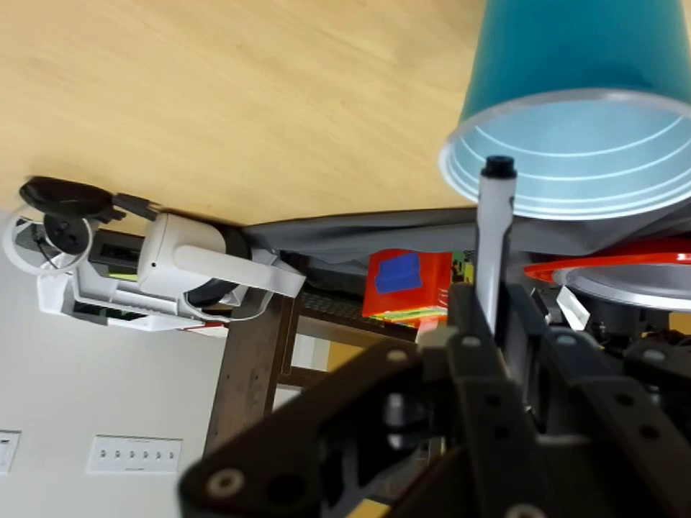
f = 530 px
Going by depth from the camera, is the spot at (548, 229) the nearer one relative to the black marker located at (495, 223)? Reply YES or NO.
NO
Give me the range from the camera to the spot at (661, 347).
11.6 cm
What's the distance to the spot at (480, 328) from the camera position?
13.4 cm
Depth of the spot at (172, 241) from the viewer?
65.4 cm
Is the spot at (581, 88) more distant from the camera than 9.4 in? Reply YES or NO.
NO
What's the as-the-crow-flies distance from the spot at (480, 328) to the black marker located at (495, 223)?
3.4 cm
